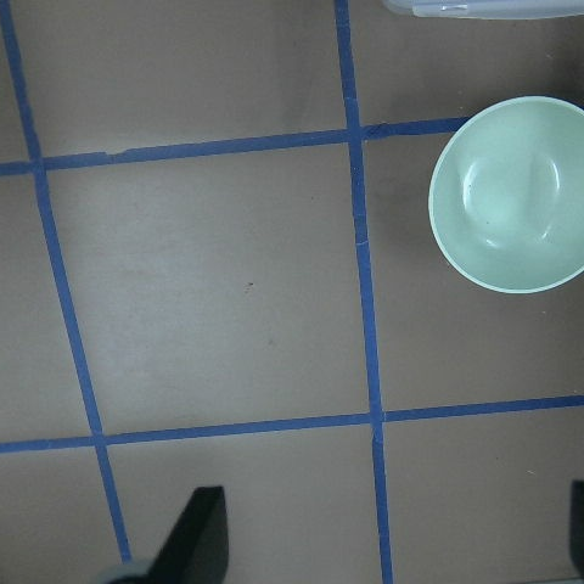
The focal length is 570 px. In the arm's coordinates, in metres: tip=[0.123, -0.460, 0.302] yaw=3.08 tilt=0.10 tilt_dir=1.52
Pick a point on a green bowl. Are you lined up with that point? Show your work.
Green bowl: at (527, 187)
Where the gripper would land: (367, 285)
Error right in the image ≈ 0.125 m
Error up in the image ≈ 0.075 m
Image right, in the arm's axes = (cos(yaw), sin(yaw)) = (cos(3.08), sin(3.08)) = (-0.998, 0.062)
Image up, in the arm's axes = (-sin(yaw), cos(yaw)) = (-0.062, -0.998)
Move = error right × image right + error up × image up = 0.125 × (-0.998, 0.062) + 0.075 × (-0.062, -0.998) = (-0.129, -0.067) m
New position = tip + move = (0.123, -0.460) + (-0.129, -0.067) = (-0.006, -0.527) m
Length of the move = √((-0.129)² + (-0.067)²) = 0.145 m
Lined up (within 0.02 m)? 0.145 ≥ 0.02, so no
